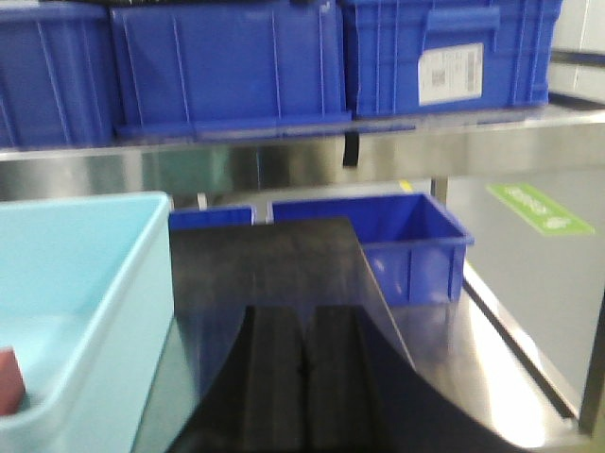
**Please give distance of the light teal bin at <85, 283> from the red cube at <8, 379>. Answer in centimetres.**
10.3

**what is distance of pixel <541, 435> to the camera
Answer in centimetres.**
85.1

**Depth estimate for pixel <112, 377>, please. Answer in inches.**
9.9

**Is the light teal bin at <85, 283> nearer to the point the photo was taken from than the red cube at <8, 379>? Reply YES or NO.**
NO.

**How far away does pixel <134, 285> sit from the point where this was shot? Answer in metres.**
0.292

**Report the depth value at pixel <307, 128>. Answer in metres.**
0.671

